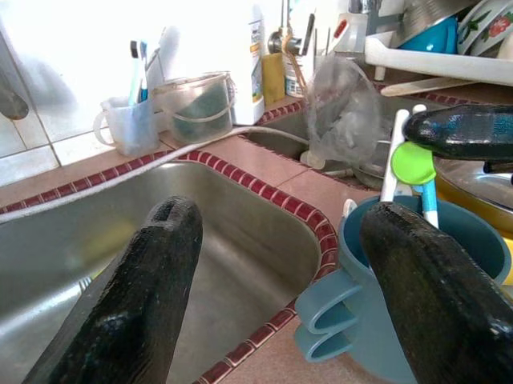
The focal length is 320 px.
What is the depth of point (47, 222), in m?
0.40
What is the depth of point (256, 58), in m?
0.53
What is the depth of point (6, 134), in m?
0.41
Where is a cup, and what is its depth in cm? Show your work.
Location: (131, 123)
Edges: (93, 127), (155, 127)
Size in pixels = 155 − 93 = 62 px
Real size ≈ 8.8 cm
Depth = focal length × real size / size in pixels = 320 × 8.8 / 62 = 45.4 cm
